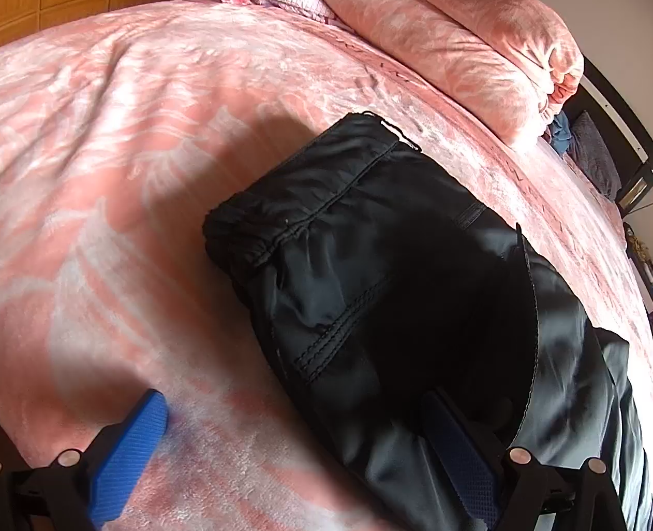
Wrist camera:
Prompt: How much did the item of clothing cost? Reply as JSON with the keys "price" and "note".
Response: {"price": null, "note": "The price can't be told from the photo."}

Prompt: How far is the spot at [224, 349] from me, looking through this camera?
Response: Roughly 0.122 metres.

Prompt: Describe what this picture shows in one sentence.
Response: A shiny black garment lies on a bed with a pink patterned cover, with the gripper's two fingers reaching in from the bottom.

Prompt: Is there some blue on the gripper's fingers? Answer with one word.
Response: Yes

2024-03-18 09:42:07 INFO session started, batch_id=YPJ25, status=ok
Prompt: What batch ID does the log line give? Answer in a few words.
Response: Batch ID YPJ25

